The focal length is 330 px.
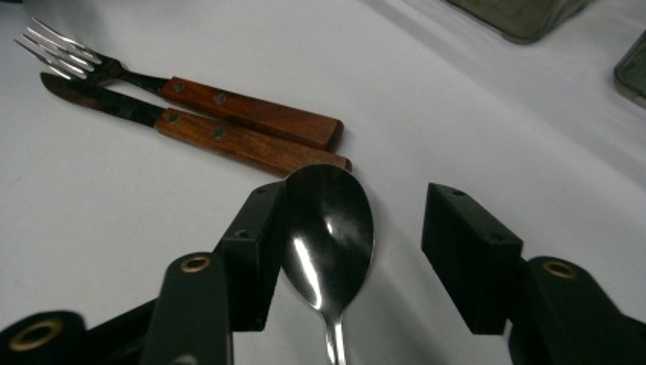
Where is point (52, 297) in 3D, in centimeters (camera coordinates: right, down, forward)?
(-10.8, 4.6, 13.1)

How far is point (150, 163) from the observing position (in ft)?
0.513

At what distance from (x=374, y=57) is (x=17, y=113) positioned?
206mm

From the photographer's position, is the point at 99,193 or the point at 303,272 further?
the point at 99,193

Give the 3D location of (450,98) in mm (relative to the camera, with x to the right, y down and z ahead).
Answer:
(56, -37, 146)

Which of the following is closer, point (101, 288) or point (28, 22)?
point (101, 288)

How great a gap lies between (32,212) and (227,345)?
6.50 inches

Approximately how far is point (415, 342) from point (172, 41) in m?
0.206

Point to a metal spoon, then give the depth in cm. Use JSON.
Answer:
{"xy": [328, 228], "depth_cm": 10.1}

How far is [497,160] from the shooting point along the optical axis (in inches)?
5.06

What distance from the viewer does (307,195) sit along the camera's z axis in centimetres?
10.5

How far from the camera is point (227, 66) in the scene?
18.1cm

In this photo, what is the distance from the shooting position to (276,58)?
0.582 feet

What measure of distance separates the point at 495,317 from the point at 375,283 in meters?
0.047

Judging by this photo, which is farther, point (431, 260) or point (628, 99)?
point (628, 99)

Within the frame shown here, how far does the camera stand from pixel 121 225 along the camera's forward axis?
0.142 metres

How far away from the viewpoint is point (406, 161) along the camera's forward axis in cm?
13.5

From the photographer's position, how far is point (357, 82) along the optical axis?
160 mm
